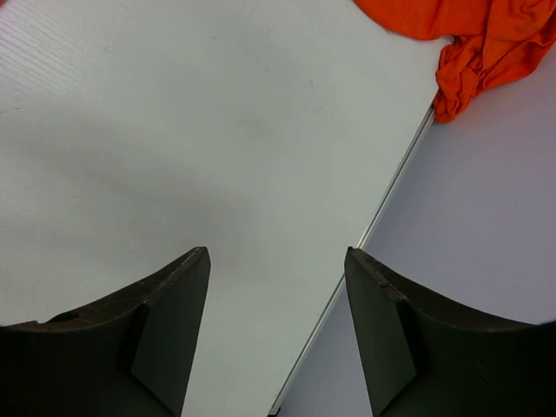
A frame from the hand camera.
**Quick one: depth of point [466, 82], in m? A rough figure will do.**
The camera depth at point [466, 82] is 0.44 metres.

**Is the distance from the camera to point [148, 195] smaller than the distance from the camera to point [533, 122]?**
yes

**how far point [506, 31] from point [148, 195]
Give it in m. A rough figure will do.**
The vector from point [506, 31] to point [148, 195] has a length of 0.45 metres.

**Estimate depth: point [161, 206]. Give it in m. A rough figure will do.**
Judging by eye, point [161, 206] is 0.30 metres from the camera.

